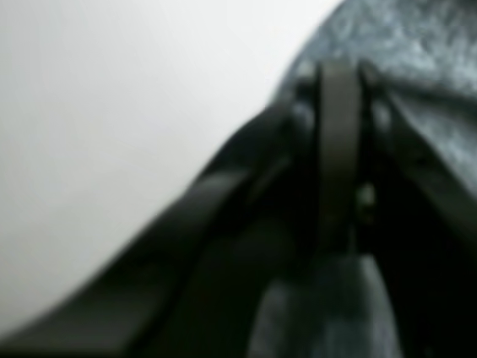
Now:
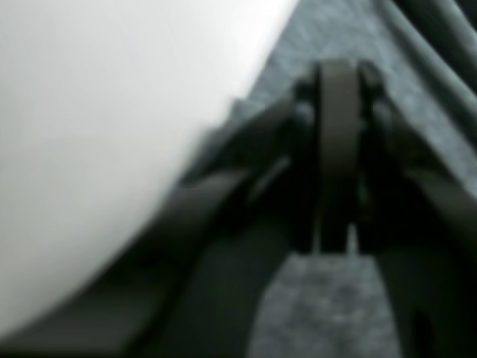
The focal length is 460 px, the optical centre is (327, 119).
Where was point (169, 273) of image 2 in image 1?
on the gripper
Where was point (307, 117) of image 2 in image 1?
on the gripper
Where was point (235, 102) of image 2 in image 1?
hidden
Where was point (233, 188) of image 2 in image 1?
on the gripper
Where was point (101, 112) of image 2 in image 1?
[54, 262]
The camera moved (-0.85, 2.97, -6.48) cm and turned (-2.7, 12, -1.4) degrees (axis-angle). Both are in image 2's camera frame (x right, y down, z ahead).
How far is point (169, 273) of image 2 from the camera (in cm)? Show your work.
In image 1: it moves with the camera, so can't triangulate
Estimated depth: about 6.0 cm
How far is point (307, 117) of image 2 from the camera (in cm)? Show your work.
In image 1: it moves with the camera, so can't triangulate
Estimated depth: about 10.1 cm
